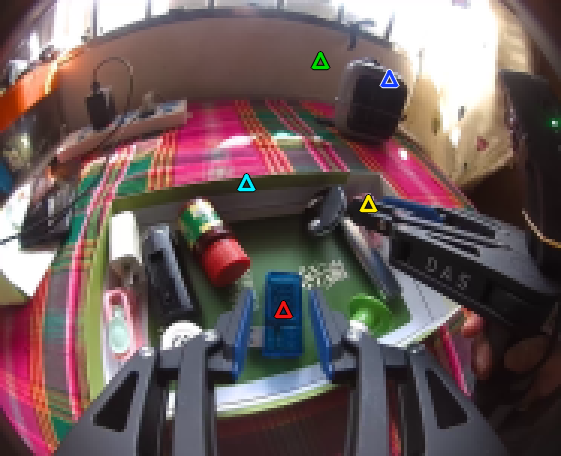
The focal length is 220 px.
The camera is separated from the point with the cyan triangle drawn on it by 15.9 centimetres.
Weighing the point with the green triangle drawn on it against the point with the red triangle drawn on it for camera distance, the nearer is the point with the red triangle drawn on it.
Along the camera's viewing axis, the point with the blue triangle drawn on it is 23.0 centimetres out.
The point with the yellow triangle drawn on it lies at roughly 13.9 centimetres from the camera.
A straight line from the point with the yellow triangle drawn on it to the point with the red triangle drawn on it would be 9.0 centimetres long.
